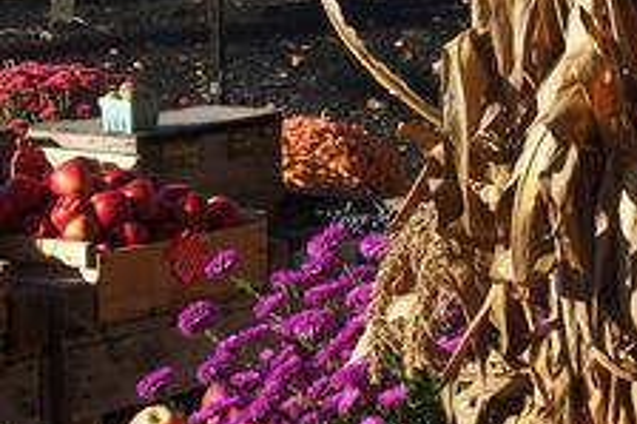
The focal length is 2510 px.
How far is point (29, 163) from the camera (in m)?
5.06
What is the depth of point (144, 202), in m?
5.04
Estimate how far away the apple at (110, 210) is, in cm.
495.0
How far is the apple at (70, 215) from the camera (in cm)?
492.0
